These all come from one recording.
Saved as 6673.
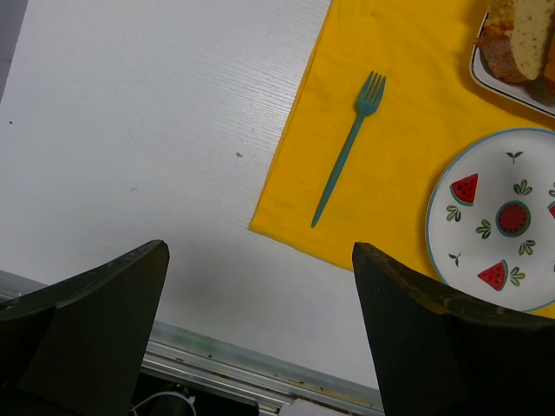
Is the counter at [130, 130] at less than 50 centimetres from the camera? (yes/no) yes
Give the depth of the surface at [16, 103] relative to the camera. 35.0 centimetres
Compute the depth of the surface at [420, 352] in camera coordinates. 8.6 centimetres
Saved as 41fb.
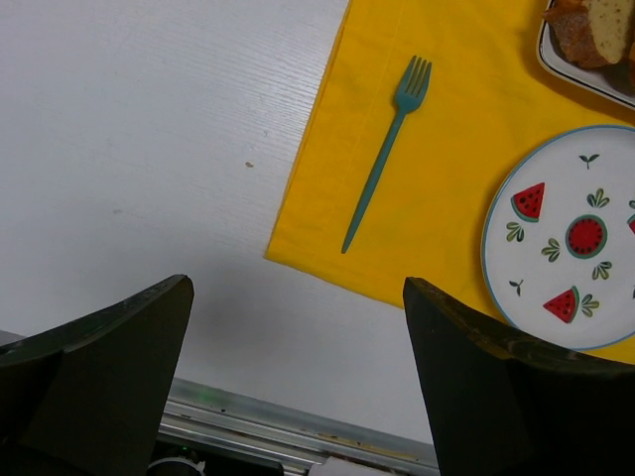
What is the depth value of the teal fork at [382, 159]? 33.5 centimetres
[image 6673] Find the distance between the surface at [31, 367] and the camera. 6.6 centimetres
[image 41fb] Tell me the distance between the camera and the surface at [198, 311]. 35.0 centimetres
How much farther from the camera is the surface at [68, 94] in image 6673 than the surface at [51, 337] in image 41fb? 26.5 centimetres
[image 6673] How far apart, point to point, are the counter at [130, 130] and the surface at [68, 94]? 7.3 centimetres
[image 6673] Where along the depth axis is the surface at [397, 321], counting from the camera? 10.0 centimetres
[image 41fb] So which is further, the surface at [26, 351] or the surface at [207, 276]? the surface at [207, 276]
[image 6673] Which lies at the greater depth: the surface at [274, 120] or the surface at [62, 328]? the surface at [274, 120]
